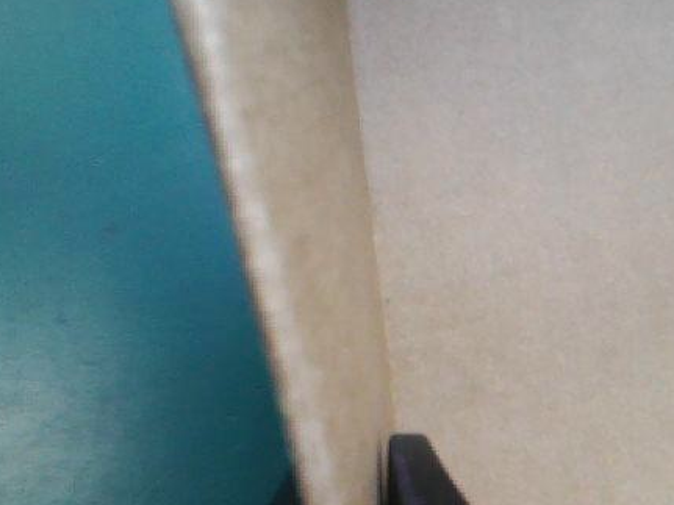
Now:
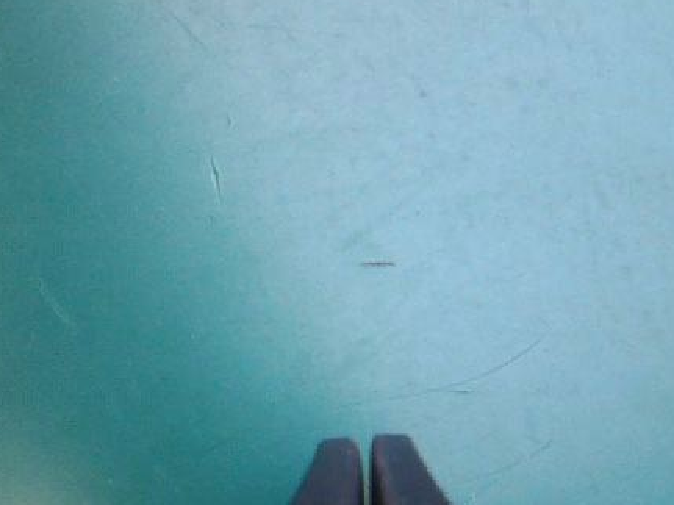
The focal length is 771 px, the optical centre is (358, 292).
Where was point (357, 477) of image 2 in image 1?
on the gripper
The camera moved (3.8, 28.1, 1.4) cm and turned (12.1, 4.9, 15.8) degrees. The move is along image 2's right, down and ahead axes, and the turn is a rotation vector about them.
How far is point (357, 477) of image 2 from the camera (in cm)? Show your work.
Match in image 1: it moves with the camera, so can't triangulate
Depth ≈ 10.2 cm
